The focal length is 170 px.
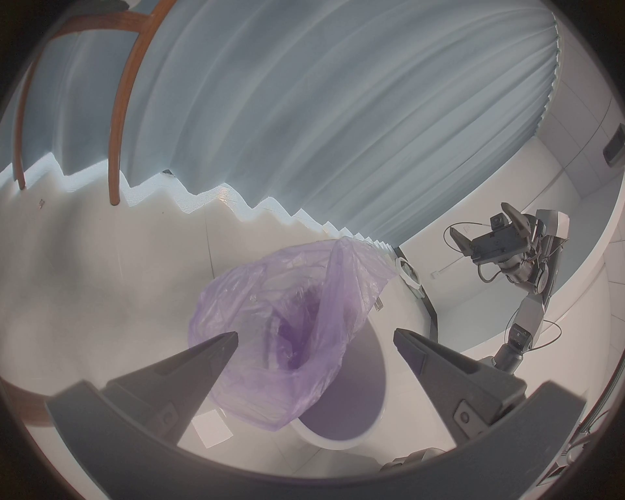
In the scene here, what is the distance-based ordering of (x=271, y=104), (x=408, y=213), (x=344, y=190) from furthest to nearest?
(x=408, y=213) > (x=344, y=190) > (x=271, y=104)

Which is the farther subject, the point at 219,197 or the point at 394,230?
the point at 394,230

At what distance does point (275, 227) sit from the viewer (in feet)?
2.14

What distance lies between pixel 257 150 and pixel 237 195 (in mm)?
189

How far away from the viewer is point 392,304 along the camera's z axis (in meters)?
1.08

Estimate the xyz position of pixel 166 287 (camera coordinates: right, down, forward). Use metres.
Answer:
(-0.299, 0.075, 0.274)

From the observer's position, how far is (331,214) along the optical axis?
0.86 metres

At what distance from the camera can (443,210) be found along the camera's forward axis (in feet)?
5.28

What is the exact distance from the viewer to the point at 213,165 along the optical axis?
1.210ft

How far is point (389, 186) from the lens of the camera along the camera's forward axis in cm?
82.0

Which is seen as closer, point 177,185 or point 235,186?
point 177,185

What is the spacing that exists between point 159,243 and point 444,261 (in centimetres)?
247.2

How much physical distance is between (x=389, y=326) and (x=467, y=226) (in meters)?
1.72

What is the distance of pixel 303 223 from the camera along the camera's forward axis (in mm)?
826

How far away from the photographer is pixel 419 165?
0.74m

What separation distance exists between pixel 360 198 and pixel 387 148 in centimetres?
28.4

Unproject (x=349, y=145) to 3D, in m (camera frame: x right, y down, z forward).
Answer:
(0.132, -0.375, 0.532)

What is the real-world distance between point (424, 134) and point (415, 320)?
139.8cm

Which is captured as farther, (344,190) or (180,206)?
(344,190)

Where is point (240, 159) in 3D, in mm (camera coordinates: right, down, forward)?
(-224, -284, 457)

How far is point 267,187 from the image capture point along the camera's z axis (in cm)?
52.1

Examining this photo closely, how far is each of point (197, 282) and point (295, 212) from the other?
497 mm

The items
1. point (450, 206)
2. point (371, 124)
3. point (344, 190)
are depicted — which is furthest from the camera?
point (450, 206)
